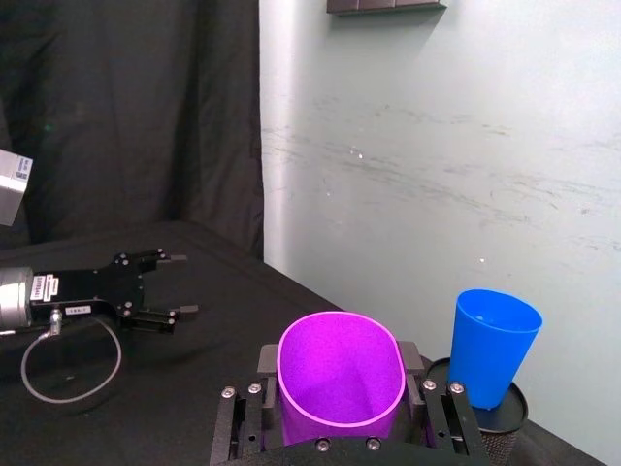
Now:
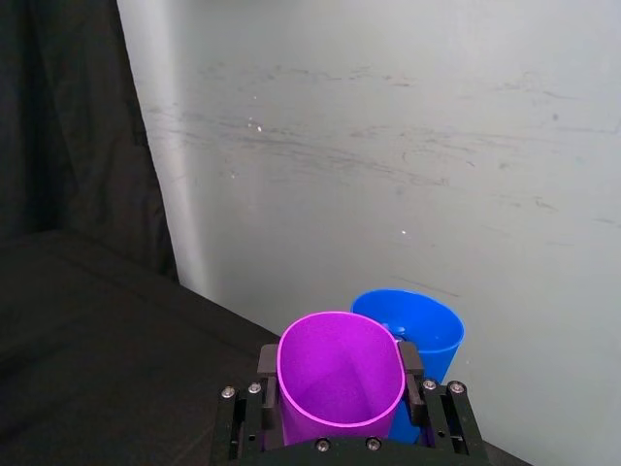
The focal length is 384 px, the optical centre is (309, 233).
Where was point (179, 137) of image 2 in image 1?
[285, 155]
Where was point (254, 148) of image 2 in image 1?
[353, 171]
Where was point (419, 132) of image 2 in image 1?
[509, 174]
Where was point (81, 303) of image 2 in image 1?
[212, 278]
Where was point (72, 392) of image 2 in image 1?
[219, 340]
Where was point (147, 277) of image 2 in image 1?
[260, 266]
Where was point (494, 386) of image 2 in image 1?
[554, 416]
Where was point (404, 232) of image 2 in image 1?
[482, 260]
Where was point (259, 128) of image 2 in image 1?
[360, 155]
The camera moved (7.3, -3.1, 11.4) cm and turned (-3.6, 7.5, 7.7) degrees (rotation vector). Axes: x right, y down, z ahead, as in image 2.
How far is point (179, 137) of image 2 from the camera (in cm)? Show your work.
Match in image 1: (285, 155)
Lens distortion: small
Corrected for the turn = (285, 155) rotated by (3.6, -7.5, -7.7) degrees = (221, 135)
Shift in x = 221 − 179 = 42 px
Pixels from centre = 221 − 309 = -88 px
Depth = (focal length × move right − pixels from centre × move ahead) / shift = (384 × 7.3 − (-88) × 11.4) / 42 = (2803.2 − (-1003.2)) / 42 = 3806.4 / 42 = 90.6 cm
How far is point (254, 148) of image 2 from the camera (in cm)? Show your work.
Match in image 1: (353, 171)
Lens distortion: small
Corrected for the turn = (353, 171) rotated by (3.6, -7.5, -7.7) degrees = (293, 144)
Shift in x = 293 − 254 = 39 px
Pixels from centre = 293 − 309 = -16 px
Depth = (focal length × move right − pixels from centre × move ahead) / shift = (384 × 7.3 − (-16) × 11.4) / 39 = (2803.2 − (-182.4)) / 39 = 2985.6 / 39 = 76.6 cm
